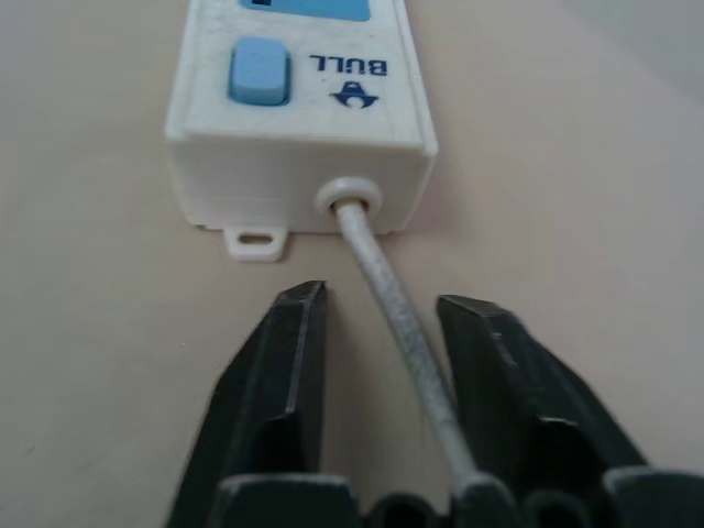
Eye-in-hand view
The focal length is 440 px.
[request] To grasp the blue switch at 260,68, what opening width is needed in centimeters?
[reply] 1.3
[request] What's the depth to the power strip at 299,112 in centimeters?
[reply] 9.4
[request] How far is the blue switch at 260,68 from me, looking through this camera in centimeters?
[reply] 9.4
